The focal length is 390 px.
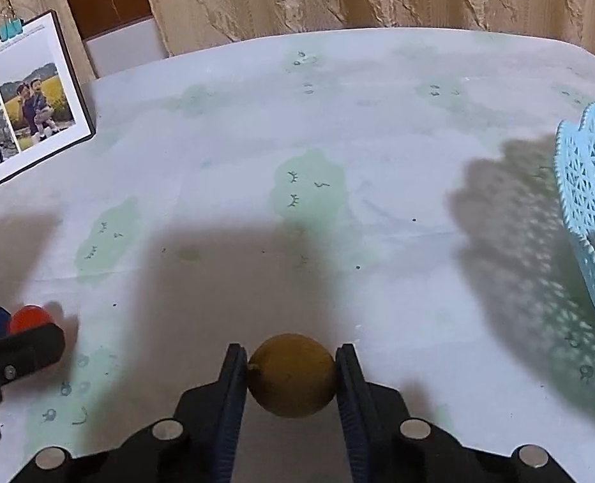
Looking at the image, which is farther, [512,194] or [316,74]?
[316,74]

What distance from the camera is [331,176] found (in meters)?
0.225

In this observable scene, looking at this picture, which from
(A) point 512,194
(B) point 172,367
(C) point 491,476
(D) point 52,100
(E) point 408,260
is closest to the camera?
(C) point 491,476

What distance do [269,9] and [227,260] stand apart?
48.5 cm

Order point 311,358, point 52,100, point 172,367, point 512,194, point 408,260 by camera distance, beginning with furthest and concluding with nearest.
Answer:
1. point 52,100
2. point 512,194
3. point 408,260
4. point 172,367
5. point 311,358

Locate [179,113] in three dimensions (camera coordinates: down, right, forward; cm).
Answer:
(-11.6, -10.6, 32.9)

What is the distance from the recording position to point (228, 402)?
8.6 centimetres

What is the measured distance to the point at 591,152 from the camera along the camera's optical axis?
0.152 meters

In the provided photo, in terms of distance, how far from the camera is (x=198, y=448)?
71mm

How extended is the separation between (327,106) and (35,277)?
0.239m

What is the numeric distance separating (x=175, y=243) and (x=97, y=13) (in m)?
0.642

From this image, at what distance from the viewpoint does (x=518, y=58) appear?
0.336 metres

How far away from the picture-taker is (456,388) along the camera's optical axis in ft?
0.410

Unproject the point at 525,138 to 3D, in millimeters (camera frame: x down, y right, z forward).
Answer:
(-72, 157, 231)

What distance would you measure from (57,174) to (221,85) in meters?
0.175

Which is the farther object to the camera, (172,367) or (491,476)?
(172,367)

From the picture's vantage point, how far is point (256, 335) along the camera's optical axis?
15.5 centimetres

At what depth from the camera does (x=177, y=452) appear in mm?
69

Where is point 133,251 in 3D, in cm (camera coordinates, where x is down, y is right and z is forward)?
(0.5, -9.1, 20.5)

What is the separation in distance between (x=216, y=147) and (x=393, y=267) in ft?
0.533

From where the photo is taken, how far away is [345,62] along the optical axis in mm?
354

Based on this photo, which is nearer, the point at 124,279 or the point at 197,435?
the point at 197,435

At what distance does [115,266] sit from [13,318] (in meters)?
0.065
